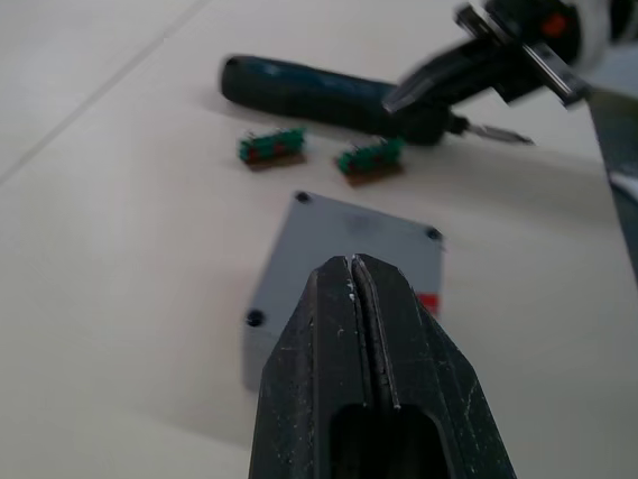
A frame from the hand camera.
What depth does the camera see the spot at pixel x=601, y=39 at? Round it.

26 cm or so.

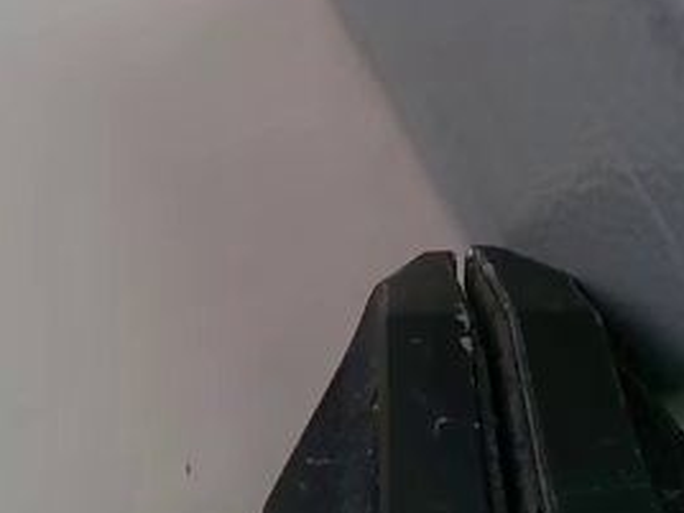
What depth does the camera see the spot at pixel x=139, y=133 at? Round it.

12 cm or so.

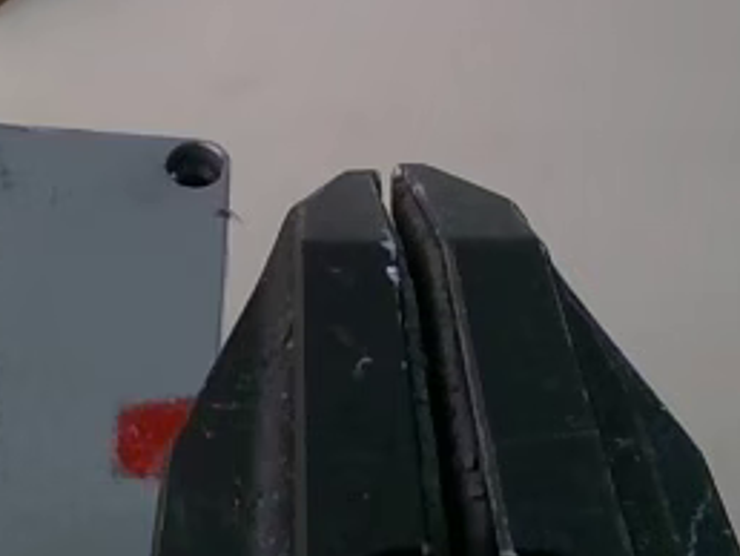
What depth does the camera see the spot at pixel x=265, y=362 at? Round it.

7 cm or so.

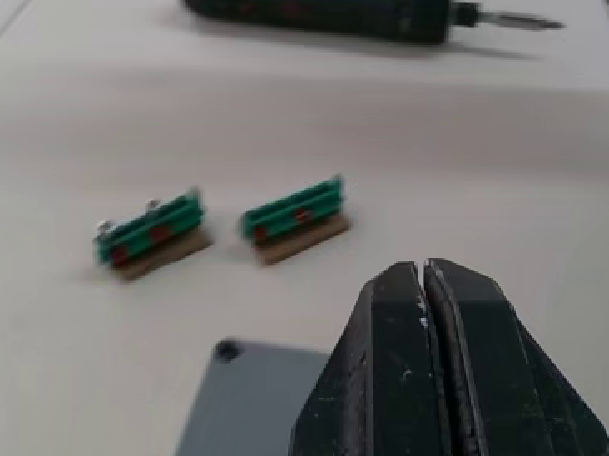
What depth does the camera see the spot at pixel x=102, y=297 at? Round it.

27 cm or so.

